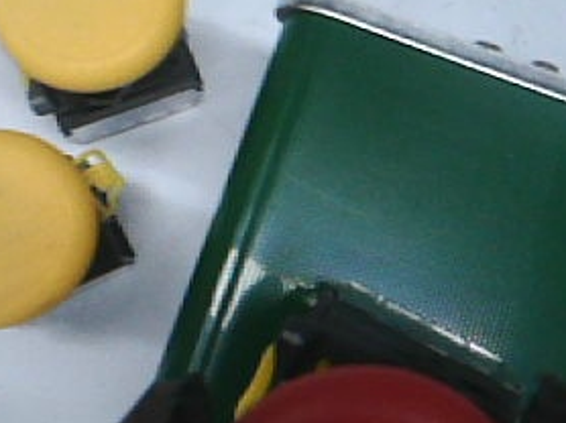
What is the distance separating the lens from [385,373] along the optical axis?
0.116 metres

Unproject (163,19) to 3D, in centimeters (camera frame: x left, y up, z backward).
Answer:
(2.3, 3.8, -20.2)

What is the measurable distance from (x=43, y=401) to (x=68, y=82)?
0.101 m

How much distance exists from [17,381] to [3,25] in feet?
0.344

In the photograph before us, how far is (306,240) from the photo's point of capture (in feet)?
0.671

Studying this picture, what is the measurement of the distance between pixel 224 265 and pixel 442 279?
0.148 feet

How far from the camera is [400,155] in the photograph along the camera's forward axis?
20.7 cm

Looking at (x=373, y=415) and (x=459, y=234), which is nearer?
(x=373, y=415)

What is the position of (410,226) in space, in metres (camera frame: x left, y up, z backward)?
(-0.026, -0.003, -0.206)

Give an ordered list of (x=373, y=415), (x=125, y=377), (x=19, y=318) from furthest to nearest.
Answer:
(x=125, y=377) > (x=19, y=318) > (x=373, y=415)

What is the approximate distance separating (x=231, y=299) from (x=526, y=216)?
6.4cm

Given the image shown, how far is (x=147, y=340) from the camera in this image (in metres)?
0.270

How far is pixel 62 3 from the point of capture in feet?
0.658

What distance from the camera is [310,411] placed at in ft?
0.371

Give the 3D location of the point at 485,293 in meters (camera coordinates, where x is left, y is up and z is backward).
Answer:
(-0.042, -0.017, -0.206)

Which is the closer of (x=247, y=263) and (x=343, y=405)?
(x=343, y=405)

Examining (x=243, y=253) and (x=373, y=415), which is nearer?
(x=373, y=415)

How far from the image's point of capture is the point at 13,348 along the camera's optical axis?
26.7cm

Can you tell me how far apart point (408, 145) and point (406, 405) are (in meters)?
0.103

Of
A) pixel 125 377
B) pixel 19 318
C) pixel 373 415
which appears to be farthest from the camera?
pixel 125 377

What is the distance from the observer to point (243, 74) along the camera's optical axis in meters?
0.278

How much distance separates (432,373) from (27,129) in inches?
5.98

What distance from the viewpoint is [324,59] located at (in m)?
0.208
